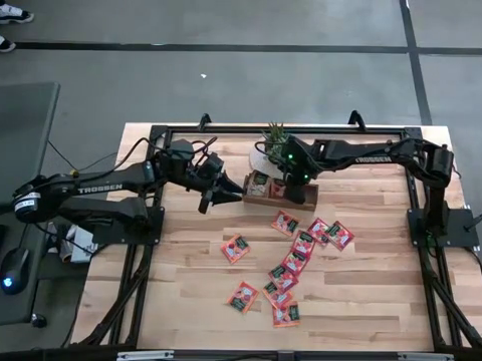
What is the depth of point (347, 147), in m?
0.80
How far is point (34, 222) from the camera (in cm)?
71.0
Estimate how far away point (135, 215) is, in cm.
88.7
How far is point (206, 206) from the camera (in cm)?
77.5
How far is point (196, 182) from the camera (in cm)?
82.1
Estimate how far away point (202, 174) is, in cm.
80.7
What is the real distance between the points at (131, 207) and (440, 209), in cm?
84.6
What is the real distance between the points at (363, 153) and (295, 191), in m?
0.24
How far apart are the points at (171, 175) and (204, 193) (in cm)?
10.7
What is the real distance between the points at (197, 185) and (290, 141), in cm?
27.0
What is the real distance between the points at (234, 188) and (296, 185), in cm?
18.6
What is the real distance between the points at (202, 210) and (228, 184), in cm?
12.1
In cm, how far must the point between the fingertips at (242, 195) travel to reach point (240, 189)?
1.9
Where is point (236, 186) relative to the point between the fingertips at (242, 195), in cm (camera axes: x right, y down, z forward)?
-1.7, -2.4, 0.5
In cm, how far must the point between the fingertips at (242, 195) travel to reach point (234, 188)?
3.1
